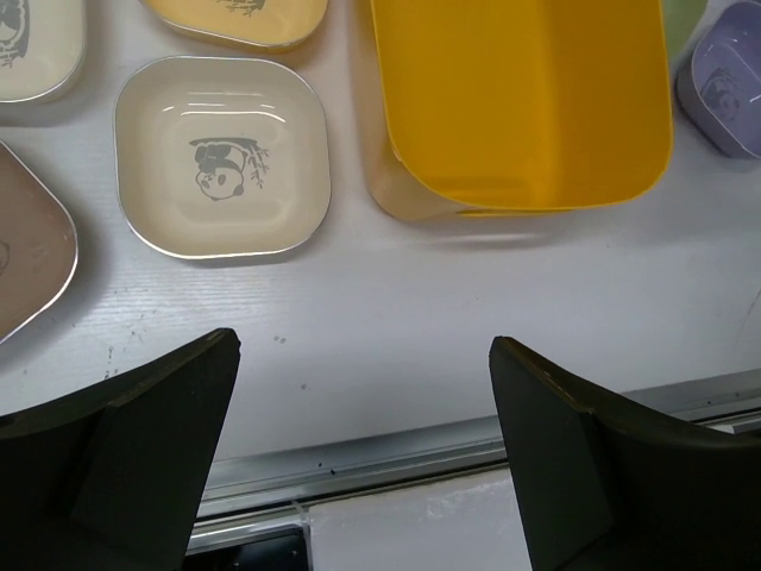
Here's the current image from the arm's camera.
how far between the tan plate at [222, 169] and the yellow plate at [265, 24]
12.5 cm
Before I do anything, I need to know how wide the tan plate at [222, 169] is.
15.5 cm
How far away from the viewer does the tan plate at [222, 169] sit?
35.6 cm
Distance of the cream panda-print plate at [43, 35] from the lens?
33.3 cm
